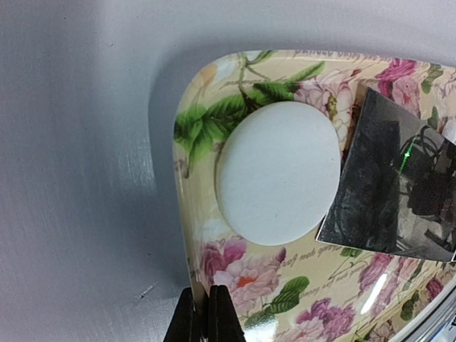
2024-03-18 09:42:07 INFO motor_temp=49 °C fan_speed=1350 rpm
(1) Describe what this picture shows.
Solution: A cream tray printed with pink flowers and green leaves rests on a plain pale surface. On it are a smooth white disc and a shiny, dark reflective square. The dark tips of a gripper reach in from the bottom edge, near the side of the tray.
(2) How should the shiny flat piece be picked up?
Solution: Gently by its edges, to avoid smudges
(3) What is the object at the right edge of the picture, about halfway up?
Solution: A shiny, mirror-like square
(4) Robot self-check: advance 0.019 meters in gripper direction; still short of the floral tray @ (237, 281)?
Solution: No.
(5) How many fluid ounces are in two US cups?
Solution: Two US cups hold 16 US fluid ounces.
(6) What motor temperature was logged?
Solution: 49 °C
